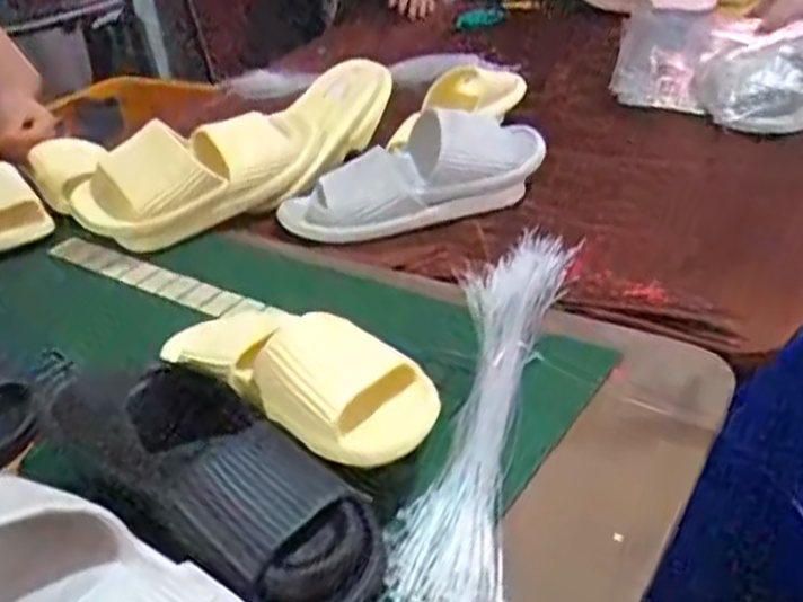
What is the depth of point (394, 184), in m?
0.87
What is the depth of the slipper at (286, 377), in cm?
65.8
